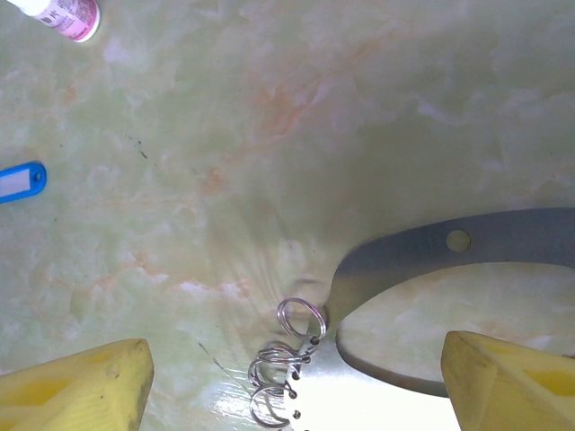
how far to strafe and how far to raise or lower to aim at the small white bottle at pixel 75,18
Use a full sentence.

The end effector points straight at the small white bottle at pixel 75,18 after shifting 12.7 cm to the left and 9.2 cm up.

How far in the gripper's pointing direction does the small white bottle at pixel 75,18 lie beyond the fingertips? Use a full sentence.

Looking down the gripper's axis, the fingertips are behind the small white bottle at pixel 75,18 by 16.1 cm.

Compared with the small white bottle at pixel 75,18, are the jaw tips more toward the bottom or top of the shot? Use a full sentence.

The jaw tips are nearer the bottom of the shot than the small white bottle at pixel 75,18.

